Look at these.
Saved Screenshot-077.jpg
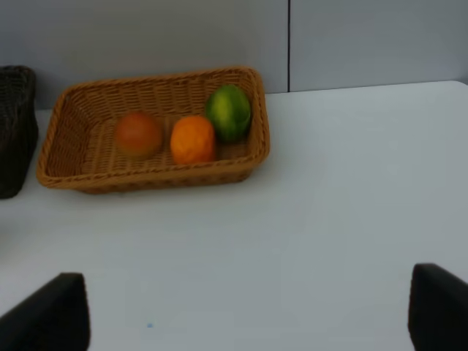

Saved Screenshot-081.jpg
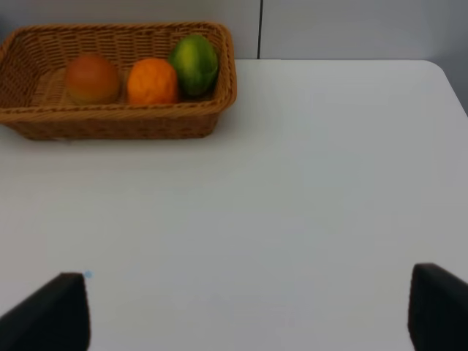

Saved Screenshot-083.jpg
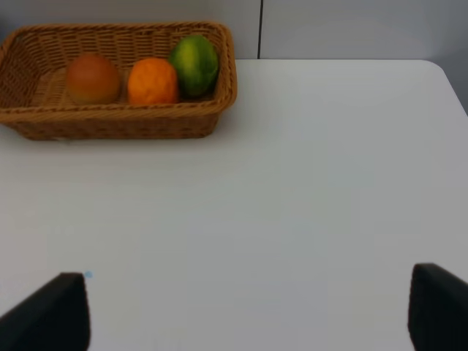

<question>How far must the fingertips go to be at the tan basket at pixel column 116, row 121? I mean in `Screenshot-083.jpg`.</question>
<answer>40.8cm.</answer>
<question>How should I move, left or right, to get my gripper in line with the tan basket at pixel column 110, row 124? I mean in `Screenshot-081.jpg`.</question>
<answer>Left.</answer>
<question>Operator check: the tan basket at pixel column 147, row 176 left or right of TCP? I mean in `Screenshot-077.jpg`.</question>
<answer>Left.</answer>
